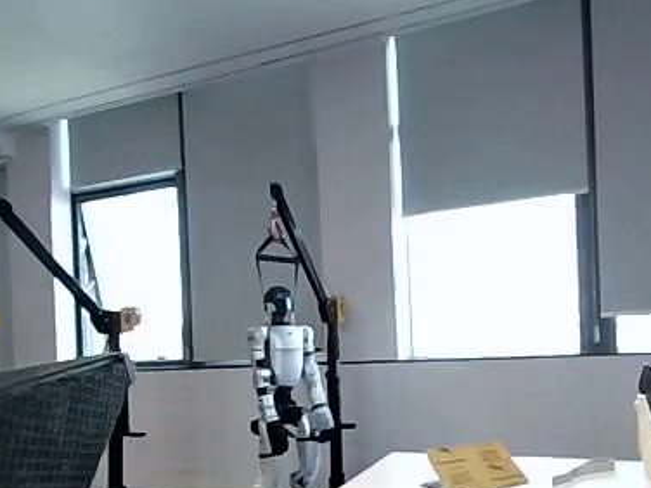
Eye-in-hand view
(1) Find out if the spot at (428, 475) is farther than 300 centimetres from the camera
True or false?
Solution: false
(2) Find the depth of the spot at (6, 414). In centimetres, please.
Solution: 6.6 centimetres
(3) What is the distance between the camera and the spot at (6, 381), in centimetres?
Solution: 6.8 centimetres
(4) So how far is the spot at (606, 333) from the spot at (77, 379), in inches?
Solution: 101.0 inches
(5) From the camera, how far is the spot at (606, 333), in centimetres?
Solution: 224.5 centimetres
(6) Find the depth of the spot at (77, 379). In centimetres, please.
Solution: 8.2 centimetres
